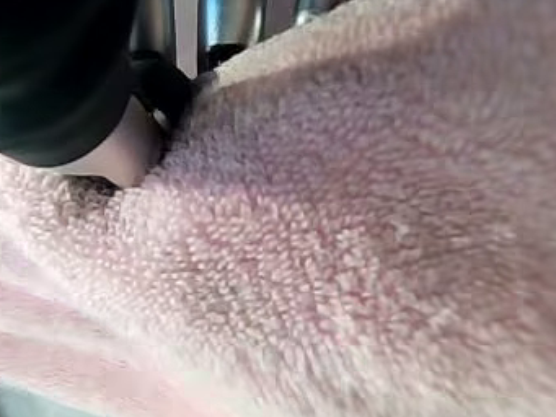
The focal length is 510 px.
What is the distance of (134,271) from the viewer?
0.281ft

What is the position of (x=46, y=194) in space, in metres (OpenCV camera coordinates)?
(-0.042, -0.002, 0.089)

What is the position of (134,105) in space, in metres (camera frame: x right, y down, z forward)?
(-0.024, -0.017, 0.082)

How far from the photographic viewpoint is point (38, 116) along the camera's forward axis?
0.076 meters

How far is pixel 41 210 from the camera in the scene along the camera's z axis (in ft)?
0.291

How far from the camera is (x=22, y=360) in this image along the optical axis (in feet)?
0.475

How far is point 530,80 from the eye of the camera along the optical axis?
113mm

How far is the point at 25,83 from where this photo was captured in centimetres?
6.8

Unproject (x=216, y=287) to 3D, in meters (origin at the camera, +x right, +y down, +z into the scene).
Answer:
(-0.010, 0.013, 0.085)

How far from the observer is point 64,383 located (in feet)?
0.478

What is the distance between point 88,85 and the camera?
79mm

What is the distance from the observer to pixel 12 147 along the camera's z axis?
82mm

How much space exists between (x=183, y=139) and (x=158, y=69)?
1.7 cm

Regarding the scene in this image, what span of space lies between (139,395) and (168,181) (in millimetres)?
79

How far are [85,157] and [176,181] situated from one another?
1.6cm
